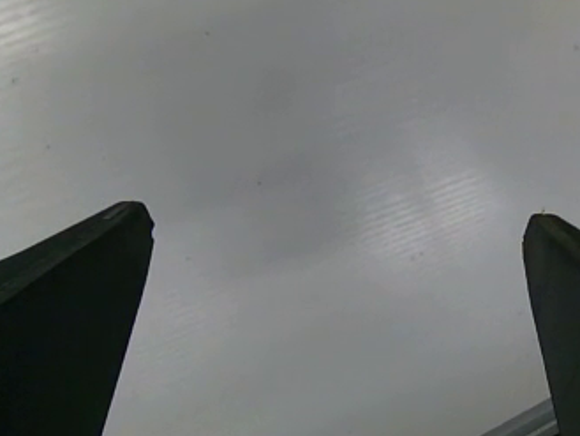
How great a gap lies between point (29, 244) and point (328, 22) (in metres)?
0.160

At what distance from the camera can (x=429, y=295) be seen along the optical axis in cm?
36.5

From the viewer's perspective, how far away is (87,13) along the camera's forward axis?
0.927ft

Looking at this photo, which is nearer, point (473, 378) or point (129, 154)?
point (129, 154)

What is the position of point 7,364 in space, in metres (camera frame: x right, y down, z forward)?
(-0.038, 0.019, 0.099)

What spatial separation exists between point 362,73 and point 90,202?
0.440 feet

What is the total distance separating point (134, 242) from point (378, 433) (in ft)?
0.872

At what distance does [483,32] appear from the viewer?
33.4cm

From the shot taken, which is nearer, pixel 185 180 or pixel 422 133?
pixel 185 180

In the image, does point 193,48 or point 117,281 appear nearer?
point 117,281

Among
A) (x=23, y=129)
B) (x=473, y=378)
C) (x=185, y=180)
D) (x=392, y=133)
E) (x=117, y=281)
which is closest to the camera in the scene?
(x=117, y=281)

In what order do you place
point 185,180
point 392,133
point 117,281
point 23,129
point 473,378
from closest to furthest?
point 117,281 < point 23,129 < point 185,180 < point 392,133 < point 473,378

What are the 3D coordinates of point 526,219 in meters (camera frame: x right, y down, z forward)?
(0.129, 0.001, 0.370)

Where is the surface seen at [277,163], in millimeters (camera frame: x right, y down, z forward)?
(-5, -26, 322)

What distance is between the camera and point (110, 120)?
0.973ft

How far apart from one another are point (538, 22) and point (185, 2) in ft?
0.592

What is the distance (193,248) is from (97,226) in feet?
0.622

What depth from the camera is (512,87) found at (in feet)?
1.137

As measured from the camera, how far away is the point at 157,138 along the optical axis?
304mm

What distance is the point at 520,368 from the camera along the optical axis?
0.396 metres

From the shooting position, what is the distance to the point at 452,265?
14.33 inches

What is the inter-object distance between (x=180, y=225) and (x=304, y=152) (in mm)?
65

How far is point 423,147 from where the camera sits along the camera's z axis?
341 mm
